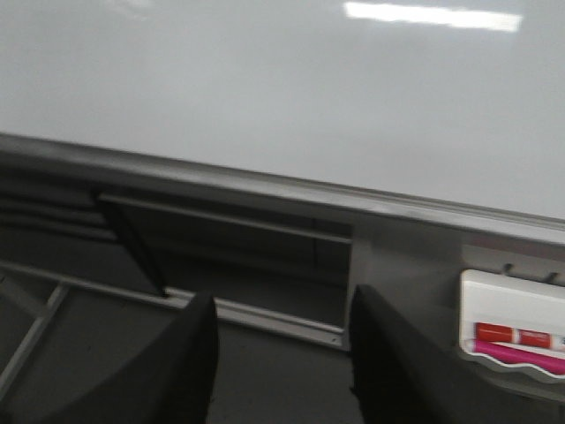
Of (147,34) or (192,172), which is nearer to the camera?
(147,34)

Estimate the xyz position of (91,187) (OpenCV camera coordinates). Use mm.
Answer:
(-223, -17, 499)

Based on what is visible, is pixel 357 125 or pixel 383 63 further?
pixel 357 125

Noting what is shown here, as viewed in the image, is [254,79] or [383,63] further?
[254,79]

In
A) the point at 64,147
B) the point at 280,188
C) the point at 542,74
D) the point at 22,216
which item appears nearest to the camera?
the point at 542,74

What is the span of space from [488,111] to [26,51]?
366mm

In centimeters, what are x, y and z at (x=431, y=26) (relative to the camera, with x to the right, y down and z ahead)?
(9.3, -11.2, 27.9)

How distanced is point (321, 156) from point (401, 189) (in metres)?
0.065

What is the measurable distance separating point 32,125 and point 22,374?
0.938 m

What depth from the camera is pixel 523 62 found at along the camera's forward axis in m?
0.272

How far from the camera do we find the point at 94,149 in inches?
15.19

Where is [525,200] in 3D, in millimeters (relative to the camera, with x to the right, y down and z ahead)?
(168, -1, 305)

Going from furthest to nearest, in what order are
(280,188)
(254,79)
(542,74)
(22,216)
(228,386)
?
(228,386) → (22,216) → (280,188) → (254,79) → (542,74)

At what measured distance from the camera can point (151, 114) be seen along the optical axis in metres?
0.358

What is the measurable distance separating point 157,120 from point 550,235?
0.311 metres

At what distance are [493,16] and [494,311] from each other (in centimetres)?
27.8

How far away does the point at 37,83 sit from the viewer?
375mm

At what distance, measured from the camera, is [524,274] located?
0.420 meters

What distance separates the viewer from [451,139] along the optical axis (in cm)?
30.2

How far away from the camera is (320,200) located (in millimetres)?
341

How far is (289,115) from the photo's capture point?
0.326m

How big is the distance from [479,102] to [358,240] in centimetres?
18.4

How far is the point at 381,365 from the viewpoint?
0.289ft
